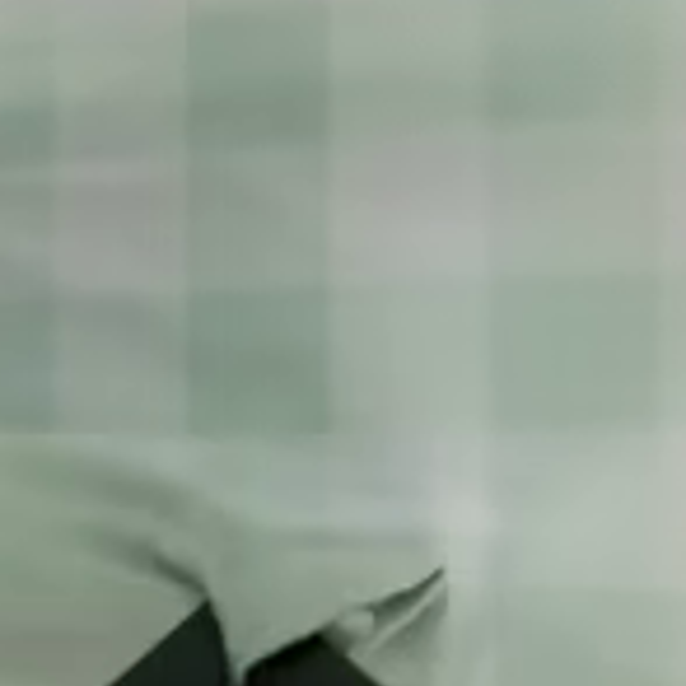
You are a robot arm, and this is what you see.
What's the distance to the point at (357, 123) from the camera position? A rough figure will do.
287 mm
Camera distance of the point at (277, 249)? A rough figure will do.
288 mm
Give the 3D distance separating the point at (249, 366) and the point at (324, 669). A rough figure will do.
139 mm
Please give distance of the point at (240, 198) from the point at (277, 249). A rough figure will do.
18 mm
